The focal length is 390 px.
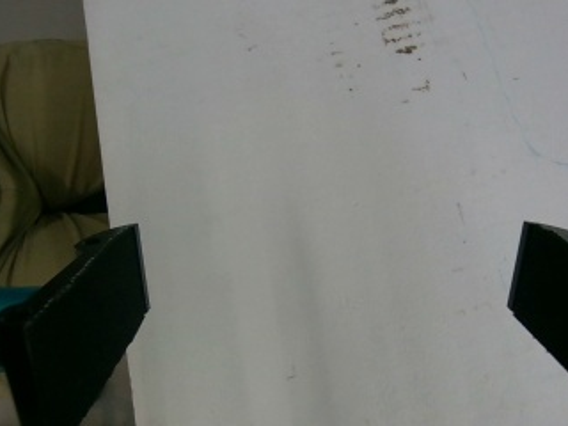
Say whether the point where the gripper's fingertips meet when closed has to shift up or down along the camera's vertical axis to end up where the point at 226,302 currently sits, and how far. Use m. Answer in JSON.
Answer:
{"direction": "down", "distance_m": 0.052}

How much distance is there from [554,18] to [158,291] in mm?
360

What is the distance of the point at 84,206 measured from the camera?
47.5cm

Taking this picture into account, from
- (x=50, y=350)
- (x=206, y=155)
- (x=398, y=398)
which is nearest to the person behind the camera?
(x=50, y=350)

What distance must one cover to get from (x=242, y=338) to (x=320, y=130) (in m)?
0.152

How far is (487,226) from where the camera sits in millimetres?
261

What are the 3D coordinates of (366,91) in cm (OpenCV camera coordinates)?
(6.1, -9.0, 28.5)

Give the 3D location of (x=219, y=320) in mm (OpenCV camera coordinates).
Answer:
(-42, 69, 249)

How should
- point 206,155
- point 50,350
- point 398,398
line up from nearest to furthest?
point 50,350 → point 398,398 → point 206,155

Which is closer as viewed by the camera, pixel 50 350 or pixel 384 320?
pixel 50 350

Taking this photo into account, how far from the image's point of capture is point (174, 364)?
24.3 cm

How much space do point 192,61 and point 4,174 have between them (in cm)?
23.3

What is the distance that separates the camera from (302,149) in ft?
0.902

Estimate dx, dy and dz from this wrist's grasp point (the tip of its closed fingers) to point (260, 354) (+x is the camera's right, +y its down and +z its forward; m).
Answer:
(-0.024, 0.083, 0.132)

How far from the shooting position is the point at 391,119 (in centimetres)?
28.0

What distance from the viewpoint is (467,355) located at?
24.2 cm

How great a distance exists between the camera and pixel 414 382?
23.9 cm

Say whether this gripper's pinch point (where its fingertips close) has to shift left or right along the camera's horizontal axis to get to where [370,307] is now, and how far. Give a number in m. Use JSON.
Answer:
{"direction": "right", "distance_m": 0.047}

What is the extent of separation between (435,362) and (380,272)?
0.065m

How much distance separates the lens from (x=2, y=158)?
380mm

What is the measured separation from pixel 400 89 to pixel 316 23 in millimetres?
83

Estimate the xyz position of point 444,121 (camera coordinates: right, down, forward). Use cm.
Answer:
(11.7, -6.6, 27.9)

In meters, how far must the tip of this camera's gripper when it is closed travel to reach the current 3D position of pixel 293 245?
0.148

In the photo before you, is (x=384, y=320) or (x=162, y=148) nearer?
(x=384, y=320)

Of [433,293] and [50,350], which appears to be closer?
[50,350]

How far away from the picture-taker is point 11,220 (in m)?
0.368

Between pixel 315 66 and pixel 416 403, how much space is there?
241 mm
